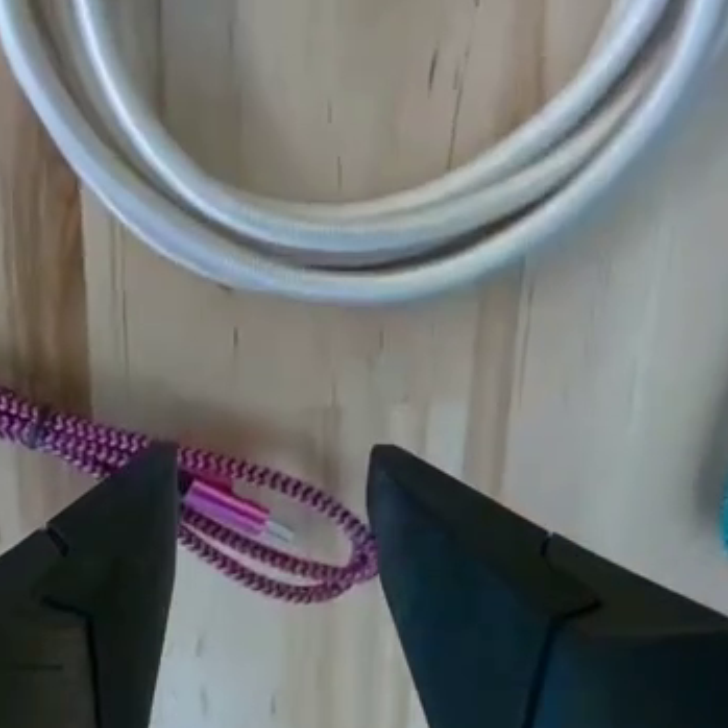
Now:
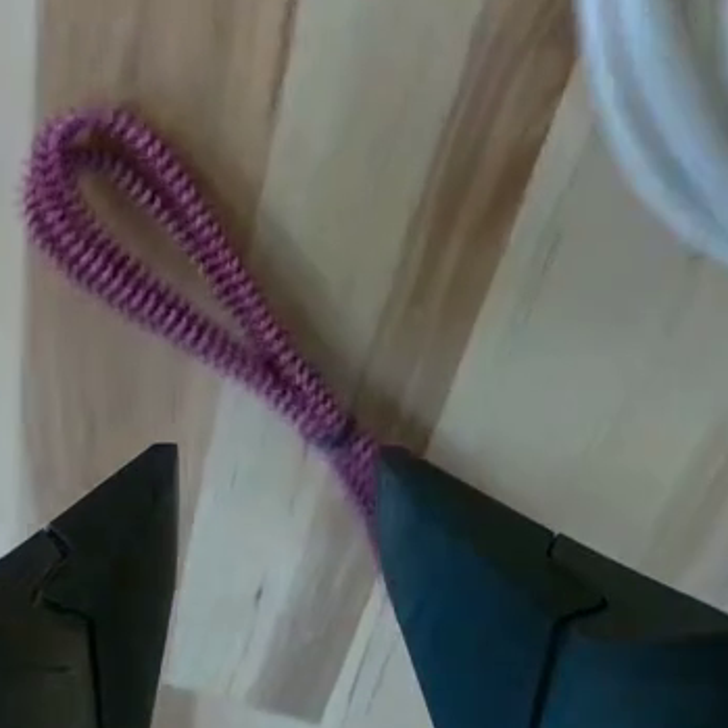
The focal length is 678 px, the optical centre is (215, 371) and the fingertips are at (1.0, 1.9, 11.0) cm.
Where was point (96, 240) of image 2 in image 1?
out of view
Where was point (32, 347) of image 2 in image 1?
out of view
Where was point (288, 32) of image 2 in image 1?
out of view
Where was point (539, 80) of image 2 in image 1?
[57, 194]
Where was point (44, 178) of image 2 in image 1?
out of view
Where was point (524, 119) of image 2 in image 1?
[60, 225]
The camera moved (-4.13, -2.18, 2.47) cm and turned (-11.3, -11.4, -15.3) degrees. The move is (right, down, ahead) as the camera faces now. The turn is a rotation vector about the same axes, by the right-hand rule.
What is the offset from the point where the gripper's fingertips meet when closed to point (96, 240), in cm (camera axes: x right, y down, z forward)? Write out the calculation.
Same point in image 1: out of view, so can't triangulate
Depth by eye ~ 12.3 cm
Right of the camera = (x - centre x) * depth / focal length = (96 - 215) * 12.3 / 678 = -2.2 cm
Down from the camera = (y - centre y) * depth / focal length = (240 - 371) * 12.3 / 678 = -2.4 cm
Offset = (right, down, depth) - fingertips = (-2.2, -2.4, 12.3) - (1.0, 1.9, 11.0) = (-3.2, -4.3, 1.3) cm
Is that point where the fingertips would close? no
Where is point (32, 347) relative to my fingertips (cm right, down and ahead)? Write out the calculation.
Same point in image 1: out of view, so can't triangulate
Depth by eye ~ 14.3 cm
Right of the camera = (x - centre x) * depth / focal length = (32 - 215) * 14.3 / 678 = -3.9 cm
Down from the camera = (y - centre y) * depth / focal length = (347 - 371) * 14.3 / 678 = -0.5 cm
Offset = (right, down, depth) - fingertips = (-3.9, -0.5, 14.3) - (1.0, 1.9, 11.0) = (-4.9, -2.4, 3.3) cm
Is that point where the fingertips would close? no
